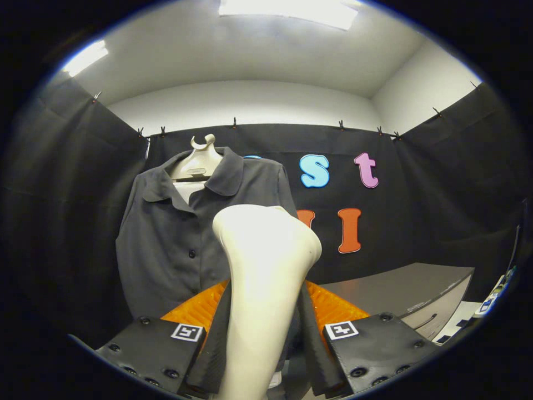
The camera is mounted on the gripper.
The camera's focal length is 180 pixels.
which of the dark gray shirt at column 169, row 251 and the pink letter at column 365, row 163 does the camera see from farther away pink letter
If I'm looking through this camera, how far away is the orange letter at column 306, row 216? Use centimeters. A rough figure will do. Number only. 111
